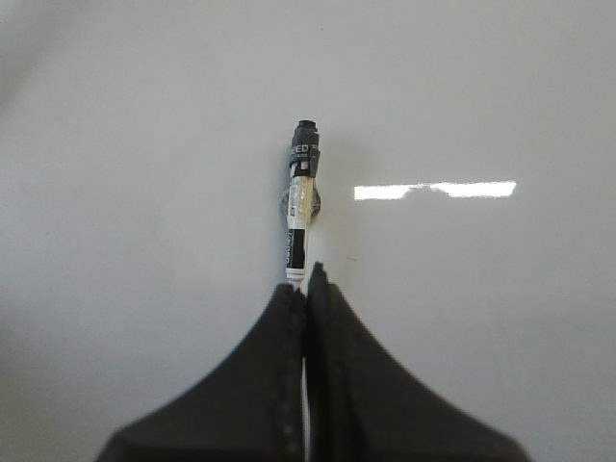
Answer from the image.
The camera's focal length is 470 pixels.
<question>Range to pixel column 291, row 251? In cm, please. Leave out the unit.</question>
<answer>33.9</answer>
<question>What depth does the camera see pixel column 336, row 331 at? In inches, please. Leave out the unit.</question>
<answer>3.7</answer>
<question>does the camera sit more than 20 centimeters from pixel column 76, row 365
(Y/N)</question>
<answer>Y</answer>
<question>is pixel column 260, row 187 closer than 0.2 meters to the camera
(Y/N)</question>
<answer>N</answer>
